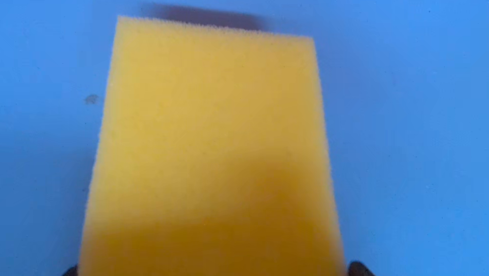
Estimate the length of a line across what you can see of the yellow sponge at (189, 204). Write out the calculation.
Physical span ≈ 6.7 cm
Edges: (87, 204), (334, 204)
Span in the image = 334 − 87 = 247 px
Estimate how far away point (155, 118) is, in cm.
9.6
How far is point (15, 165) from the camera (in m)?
0.114
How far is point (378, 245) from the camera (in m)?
0.123
